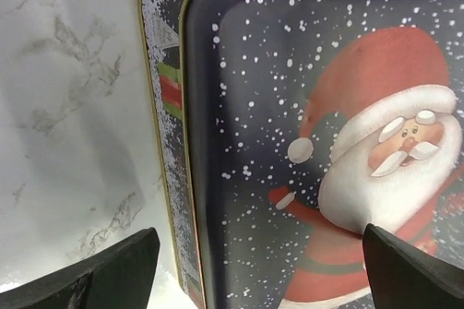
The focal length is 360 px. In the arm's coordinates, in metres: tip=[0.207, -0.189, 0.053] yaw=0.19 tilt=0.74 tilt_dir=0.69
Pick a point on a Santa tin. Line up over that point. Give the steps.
Santa tin: pixel (350, 106)
Where the gripper would land: (258, 236)
Gap right in the image ~ 0.019 m
Gap up in the image ~ 0.057 m
Image right, in the arm's axes = (cos(yaw), sin(yaw)) = (cos(0.19), sin(0.19)) = (0.982, 0.189)
Image up, in the arm's axes = (-sin(yaw), cos(yaw)) = (-0.189, 0.982)
Move = gap right * image right + gap up * image up = 0.019 * (0.982, 0.189) + 0.057 * (-0.189, 0.982) = (0.008, 0.060) m
Target = tip + move = (0.207, -0.189) + (0.008, 0.060) = (0.215, -0.129) m
Length of the move = sqrt(0.008**2 + 0.060**2) = 0.061 m
Lined up to begin with (within 0.02 m)? 0.061 >= 0.02, so no
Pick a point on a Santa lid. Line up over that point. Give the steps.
Santa lid: pixel (389, 75)
Where the gripper would land: (258, 236)
Gap right in the image ~ 0.032 m
Gap up in the image ~ 0.066 m
Image right, in the arm's axes = (cos(yaw), sin(yaw)) = (cos(0.19), sin(0.19)) = (0.982, 0.189)
Image up, in the arm's axes = (-sin(yaw), cos(yaw)) = (-0.189, 0.982)
Move = gap right * image right + gap up * image up = 0.032 * (0.982, 0.189) + 0.066 * (-0.189, 0.982) = (0.019, 0.071) m
Target = tip + move = (0.207, -0.189) + (0.019, 0.071) = (0.226, -0.118) m
Length of the move = sqrt(0.019**2 + 0.071**2) = 0.073 m
Lined up to begin with (within 0.02 m)? 0.073 >= 0.02, so no
